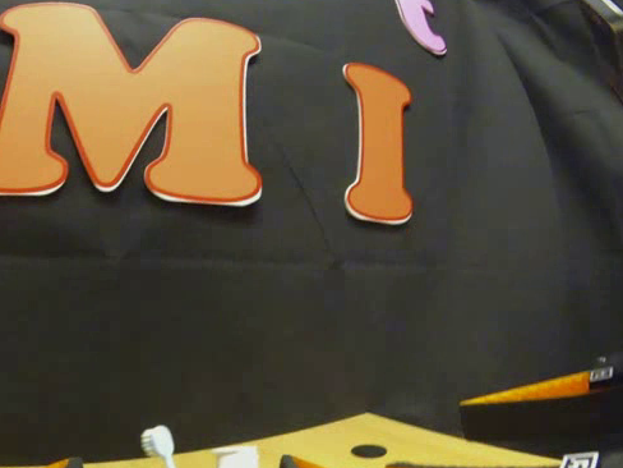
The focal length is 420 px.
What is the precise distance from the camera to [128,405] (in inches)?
17.20

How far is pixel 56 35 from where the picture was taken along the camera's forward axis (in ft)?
1.33

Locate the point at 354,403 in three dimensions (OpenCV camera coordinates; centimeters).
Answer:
(9.2, 32.8, 66.5)

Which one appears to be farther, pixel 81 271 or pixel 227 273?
pixel 227 273

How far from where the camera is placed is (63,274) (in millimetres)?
405

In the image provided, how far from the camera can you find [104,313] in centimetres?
43.0

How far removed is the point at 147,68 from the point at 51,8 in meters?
0.18

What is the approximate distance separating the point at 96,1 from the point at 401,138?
1.857 feet

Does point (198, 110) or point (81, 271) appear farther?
point (198, 110)

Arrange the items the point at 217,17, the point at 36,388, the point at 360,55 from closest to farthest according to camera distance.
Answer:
the point at 36,388 < the point at 217,17 < the point at 360,55

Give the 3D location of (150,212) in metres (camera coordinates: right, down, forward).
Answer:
(-0.196, -0.033, 0.473)

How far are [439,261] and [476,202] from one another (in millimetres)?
196

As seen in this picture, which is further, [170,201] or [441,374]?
[441,374]

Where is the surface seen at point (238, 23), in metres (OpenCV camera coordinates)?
(-0.084, -0.380, 0.565)

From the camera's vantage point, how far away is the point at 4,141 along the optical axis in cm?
36.8

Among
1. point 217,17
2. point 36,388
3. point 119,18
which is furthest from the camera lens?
point 217,17

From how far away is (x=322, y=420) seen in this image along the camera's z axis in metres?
0.63

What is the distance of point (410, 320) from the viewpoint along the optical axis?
73.3 centimetres

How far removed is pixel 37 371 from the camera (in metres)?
0.37

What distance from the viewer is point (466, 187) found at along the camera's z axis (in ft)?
2.79

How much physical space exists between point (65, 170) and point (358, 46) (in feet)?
1.91

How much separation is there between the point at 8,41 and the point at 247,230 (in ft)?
1.46

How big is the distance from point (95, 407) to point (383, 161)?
624 millimetres
